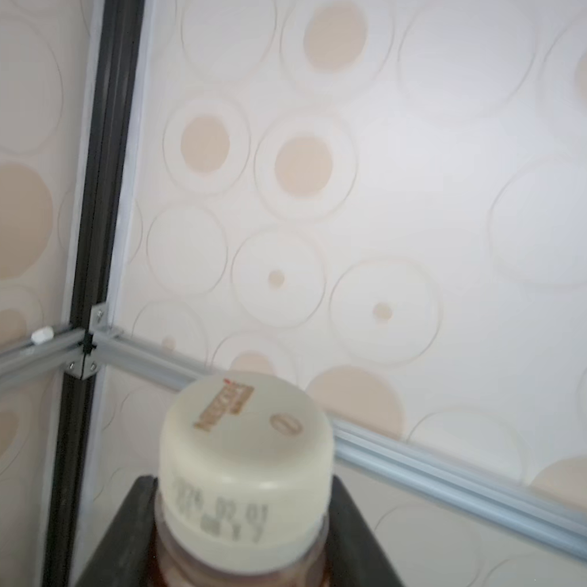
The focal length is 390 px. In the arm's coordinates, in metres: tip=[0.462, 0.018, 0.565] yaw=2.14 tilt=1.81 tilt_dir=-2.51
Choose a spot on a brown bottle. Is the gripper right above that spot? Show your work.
Brown bottle: at (247, 458)
Going straight down, the gripper lands at: (232, 502)
Error right in the picture ≈ -0.004 m
Error up in the picture ≈ -0.023 m (measured in the arm's xy plane; from this camera angle, the point appears above the landing spot)
Picture right, in the arm's axes = (cos(yaw), sin(yaw)) = (cos(2.14), sin(2.14)) = (-0.539, 0.842)
Picture up, in the arm's axes = (-sin(yaw), cos(yaw)) = (-0.842, -0.539)
Move = error right * picture right + error up * picture up = -0.004 * (-0.539, 0.842) + (-0.023) * (-0.842, -0.539) = (0.022, 0.009) m
Target = tip + move = (0.462, 0.018) + (0.022, 0.009) = (0.484, 0.027) m
Distance to move = sqrt(0.022^2 + 0.009^2) = 0.024 m
Lined up (within 0.02 m)? 0.024 >= 0.02, so no
